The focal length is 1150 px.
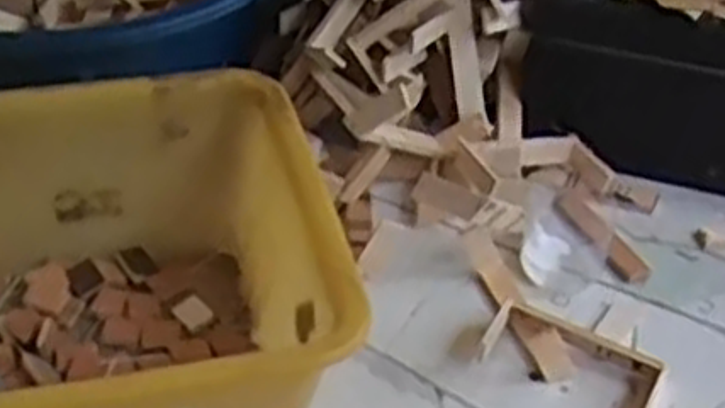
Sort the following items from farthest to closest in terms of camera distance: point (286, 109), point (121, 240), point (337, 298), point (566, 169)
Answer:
point (566, 169)
point (121, 240)
point (286, 109)
point (337, 298)

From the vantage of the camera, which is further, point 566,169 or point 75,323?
point 566,169

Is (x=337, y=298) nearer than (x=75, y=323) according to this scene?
Yes

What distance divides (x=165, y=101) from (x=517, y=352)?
27.1 cm

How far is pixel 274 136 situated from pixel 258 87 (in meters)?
0.043

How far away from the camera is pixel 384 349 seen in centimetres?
71.6

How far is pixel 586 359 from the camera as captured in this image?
0.705 m

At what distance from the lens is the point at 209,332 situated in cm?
70.9

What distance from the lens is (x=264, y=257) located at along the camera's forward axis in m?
0.715

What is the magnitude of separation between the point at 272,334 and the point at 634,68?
332 mm

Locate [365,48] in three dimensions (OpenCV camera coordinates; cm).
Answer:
(0.2, -11.5, 85.5)

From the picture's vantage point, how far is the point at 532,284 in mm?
769

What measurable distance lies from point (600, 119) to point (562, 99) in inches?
1.23

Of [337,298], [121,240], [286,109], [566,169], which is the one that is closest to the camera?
[337,298]

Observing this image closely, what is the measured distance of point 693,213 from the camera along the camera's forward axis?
0.836m

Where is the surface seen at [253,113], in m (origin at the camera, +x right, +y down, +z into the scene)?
(-0.069, -0.057, 0.727)

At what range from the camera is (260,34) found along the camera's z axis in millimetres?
897

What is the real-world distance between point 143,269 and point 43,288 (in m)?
0.065

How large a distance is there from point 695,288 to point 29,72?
0.482 m

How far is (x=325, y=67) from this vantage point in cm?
82.6

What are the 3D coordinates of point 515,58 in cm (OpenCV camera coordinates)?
(11.3, -10.7, 85.5)

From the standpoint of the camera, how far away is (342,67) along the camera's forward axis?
0.809 m

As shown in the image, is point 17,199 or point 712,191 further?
point 712,191
